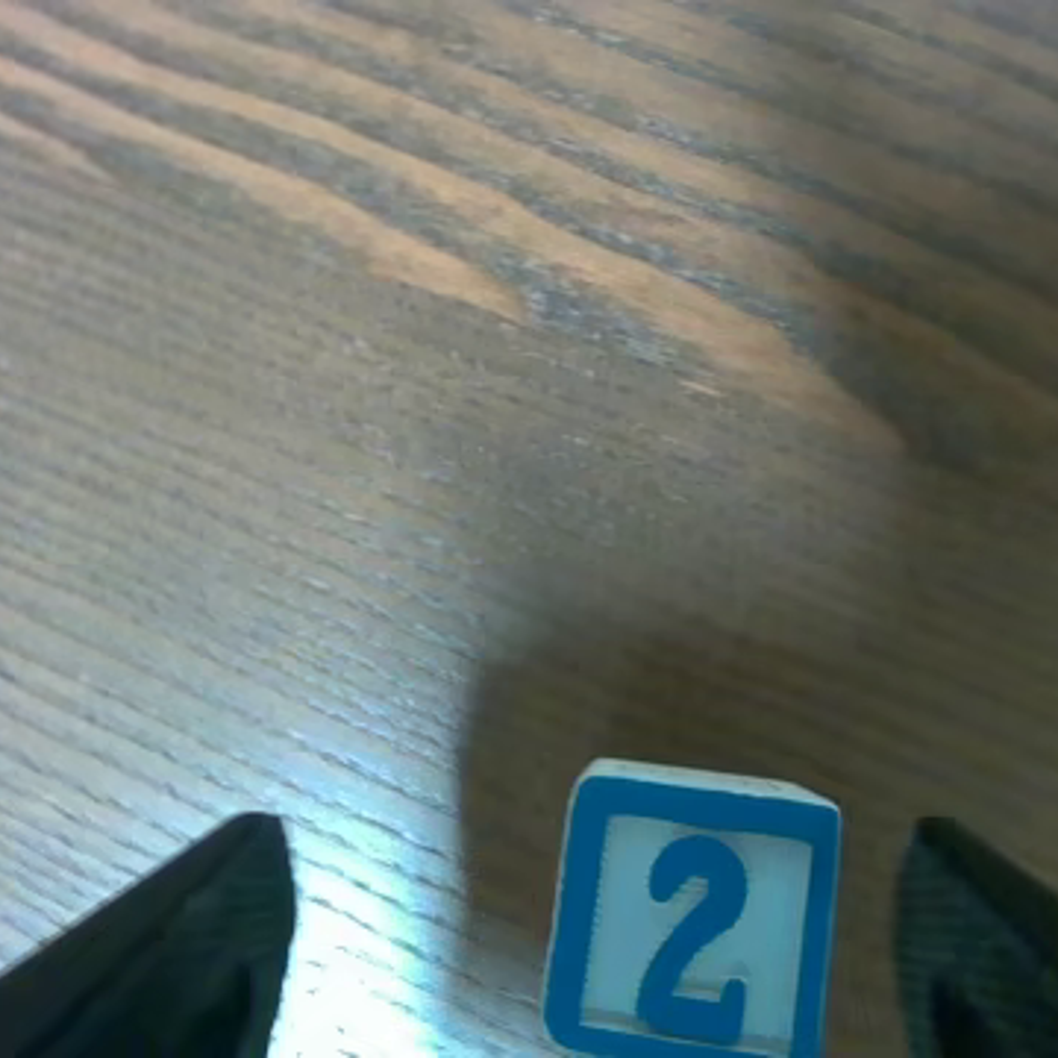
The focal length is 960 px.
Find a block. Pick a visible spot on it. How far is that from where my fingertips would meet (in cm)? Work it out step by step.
Where the fingertips would meet: at (578, 868), depth ~ 9.5 cm
Block: at (700, 853), depth ~ 10.3 cm
Ahead = object depth - fingertip depth = 10.3 - 9.5 = 0.8 cm
Right of the fingertips ~ 1.3 cm
Down from the fingertips ~ 0.1 cm
Total distance = sqrt(ahead**2 + right**2 + down**2) = sqrt(0.8**2 + 1.3**2 + 0.1**2) = 1.5 cm
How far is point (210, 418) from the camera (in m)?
0.149
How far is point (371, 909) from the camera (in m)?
0.134
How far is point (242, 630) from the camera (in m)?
0.142
